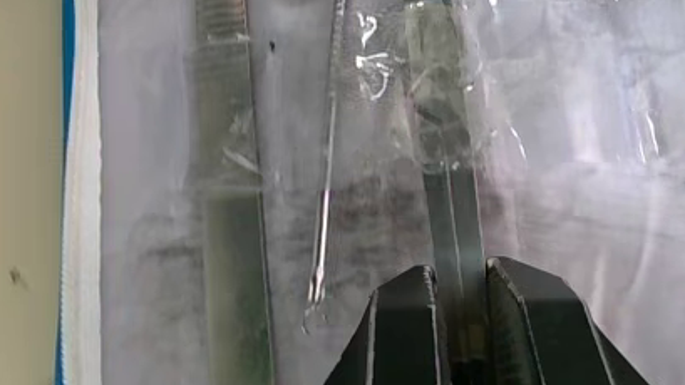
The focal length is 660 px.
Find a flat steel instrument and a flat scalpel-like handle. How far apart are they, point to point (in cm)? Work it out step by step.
Flat steel instrument: at (432, 92), depth ~ 11.7 cm
Flat scalpel-like handle: at (233, 178), depth ~ 11.6 cm
Offset across the image ~ 3.8 cm
Depth offset = 11.7 - 11.6 = 0.1 cm
Straight-line distance = sqrt(offset across the image**2 + depth offset**2) = sqrt(3.8**2 + 0.1**2) = 3.8 cm
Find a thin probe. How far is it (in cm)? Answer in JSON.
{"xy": [335, 61], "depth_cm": 11.9}
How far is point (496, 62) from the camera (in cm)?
11.8
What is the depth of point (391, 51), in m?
0.12
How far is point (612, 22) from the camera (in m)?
0.12
